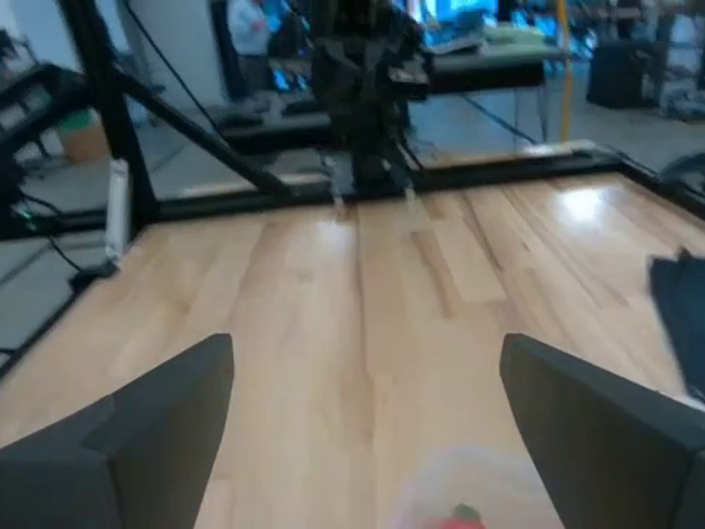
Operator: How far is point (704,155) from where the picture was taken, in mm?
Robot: 620 millimeters.
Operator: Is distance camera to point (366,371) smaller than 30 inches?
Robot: Yes.
